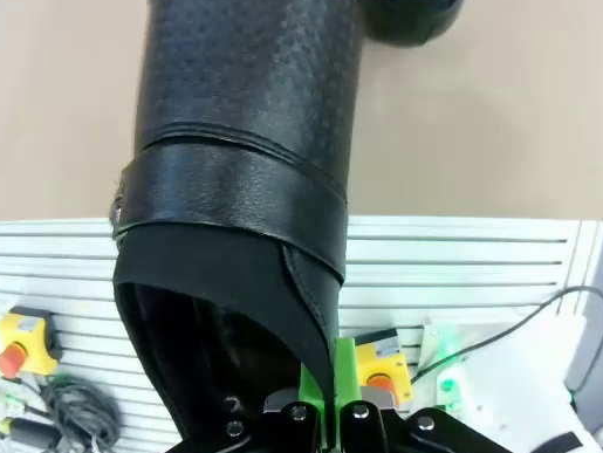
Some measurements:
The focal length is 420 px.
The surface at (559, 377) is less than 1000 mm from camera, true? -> yep
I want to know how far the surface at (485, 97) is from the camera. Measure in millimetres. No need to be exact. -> 278
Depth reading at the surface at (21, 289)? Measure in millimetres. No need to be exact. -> 515
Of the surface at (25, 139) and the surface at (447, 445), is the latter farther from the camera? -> nope
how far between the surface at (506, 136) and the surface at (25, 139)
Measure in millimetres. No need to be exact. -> 384
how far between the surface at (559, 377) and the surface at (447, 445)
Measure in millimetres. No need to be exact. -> 485
